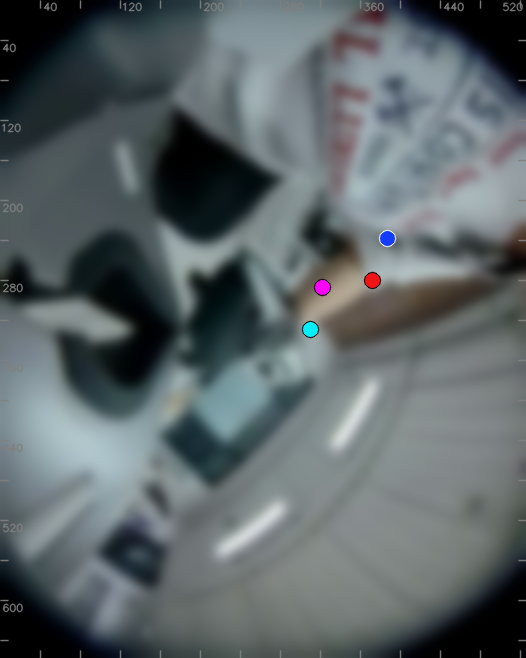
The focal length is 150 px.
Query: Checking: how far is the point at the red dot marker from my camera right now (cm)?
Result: 26.9 centimetres
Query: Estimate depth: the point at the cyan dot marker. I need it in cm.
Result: 324.4 centimetres
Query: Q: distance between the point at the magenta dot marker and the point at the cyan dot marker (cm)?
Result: 313.3 centimetres
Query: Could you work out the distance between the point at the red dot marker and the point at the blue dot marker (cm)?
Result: 8.8 centimetres
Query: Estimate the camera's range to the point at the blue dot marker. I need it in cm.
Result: 21.4 centimetres
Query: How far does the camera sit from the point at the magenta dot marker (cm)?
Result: 26.3 centimetres
